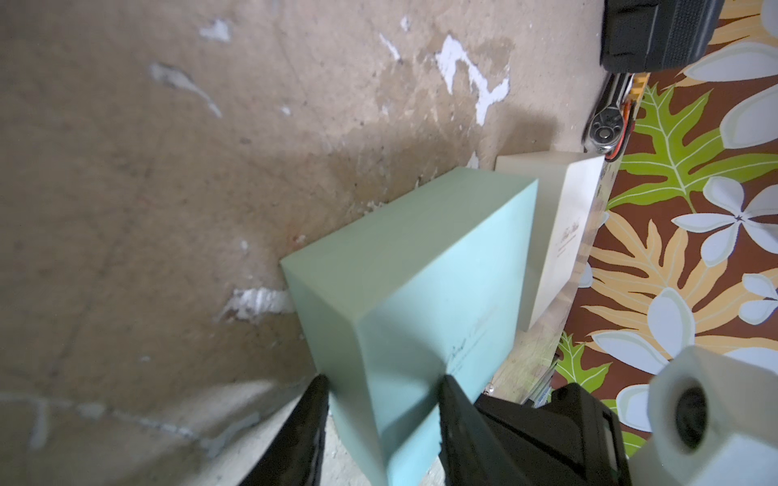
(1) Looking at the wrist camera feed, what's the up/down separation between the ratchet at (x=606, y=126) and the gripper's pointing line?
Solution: up: 6.0 centimeters
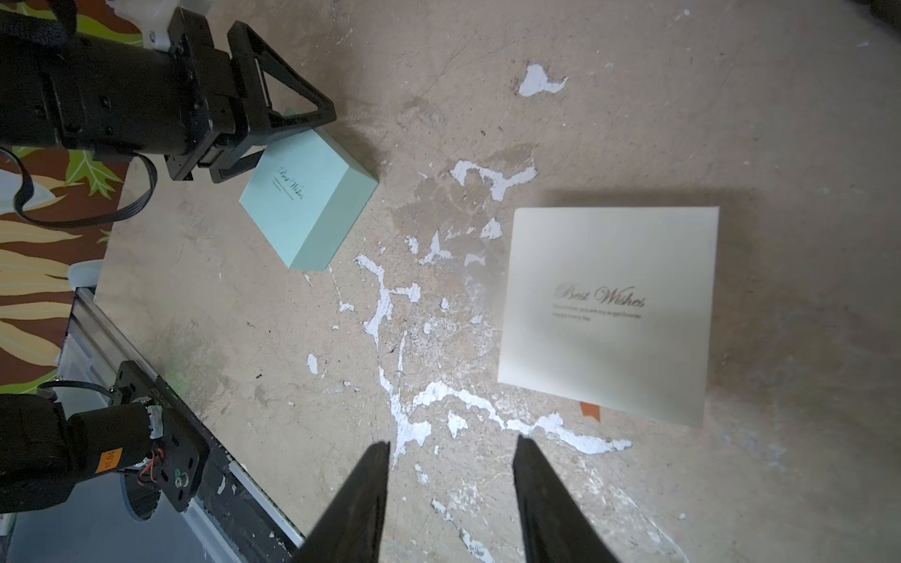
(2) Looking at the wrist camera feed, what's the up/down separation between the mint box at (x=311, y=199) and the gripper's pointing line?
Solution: up: 2.9 centimeters
